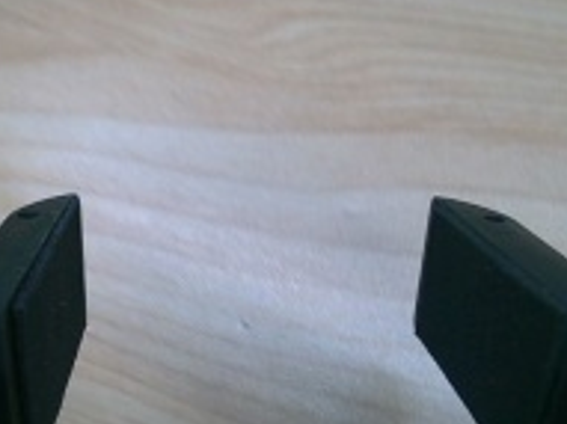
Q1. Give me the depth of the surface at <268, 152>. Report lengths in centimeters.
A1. 15.4

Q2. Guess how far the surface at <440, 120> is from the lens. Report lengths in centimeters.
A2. 15.9

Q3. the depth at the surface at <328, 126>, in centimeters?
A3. 15.8

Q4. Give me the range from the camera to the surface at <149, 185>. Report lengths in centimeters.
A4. 15.0

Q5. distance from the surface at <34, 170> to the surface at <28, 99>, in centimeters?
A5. 2.3

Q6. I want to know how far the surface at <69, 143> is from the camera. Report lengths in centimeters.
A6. 15.5

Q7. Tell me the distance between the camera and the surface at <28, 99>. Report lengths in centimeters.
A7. 16.3

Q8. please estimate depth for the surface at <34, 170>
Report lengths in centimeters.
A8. 15.2

